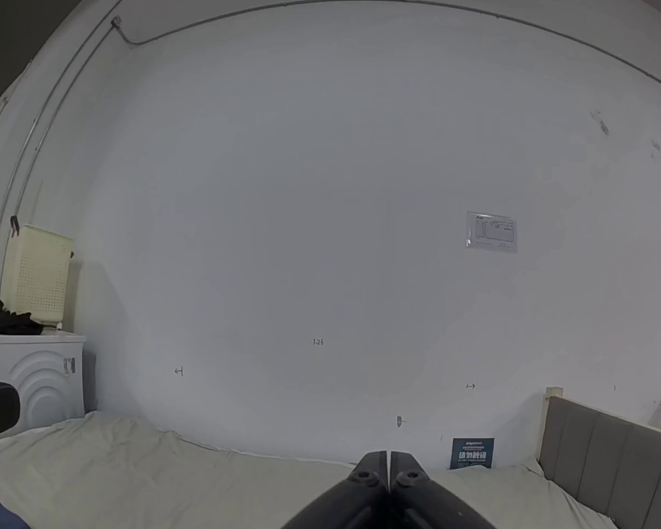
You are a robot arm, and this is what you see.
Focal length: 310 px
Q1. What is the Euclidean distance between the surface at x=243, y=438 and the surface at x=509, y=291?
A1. Roughly 127.2 cm

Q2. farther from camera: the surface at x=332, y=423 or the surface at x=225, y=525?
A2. The surface at x=332, y=423

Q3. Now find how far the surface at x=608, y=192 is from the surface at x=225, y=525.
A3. Roughly 203.8 cm

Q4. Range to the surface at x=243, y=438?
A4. Roughly 114.5 cm

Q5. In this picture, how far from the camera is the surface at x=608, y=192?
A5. Roughly 112.4 cm

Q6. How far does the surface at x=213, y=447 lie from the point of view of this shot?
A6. Roughly 104.3 cm

